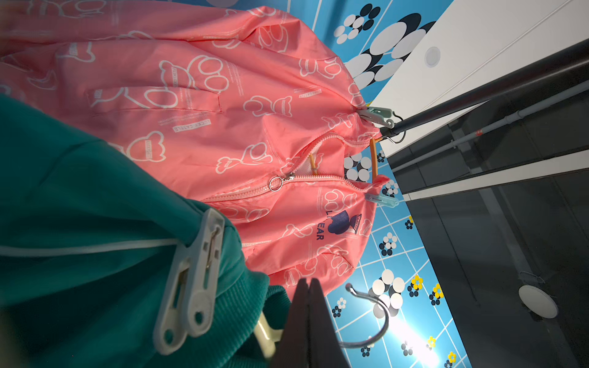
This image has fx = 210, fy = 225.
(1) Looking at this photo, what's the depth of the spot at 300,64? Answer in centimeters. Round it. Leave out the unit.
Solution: 27
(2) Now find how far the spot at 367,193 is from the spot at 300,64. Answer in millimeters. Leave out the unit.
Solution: 232
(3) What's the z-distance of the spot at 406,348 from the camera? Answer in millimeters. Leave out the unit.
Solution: 670
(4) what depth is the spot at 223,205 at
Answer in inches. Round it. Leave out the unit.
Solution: 11
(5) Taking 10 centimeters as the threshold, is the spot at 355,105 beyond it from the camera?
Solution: yes
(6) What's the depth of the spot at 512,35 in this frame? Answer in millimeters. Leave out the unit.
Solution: 1137
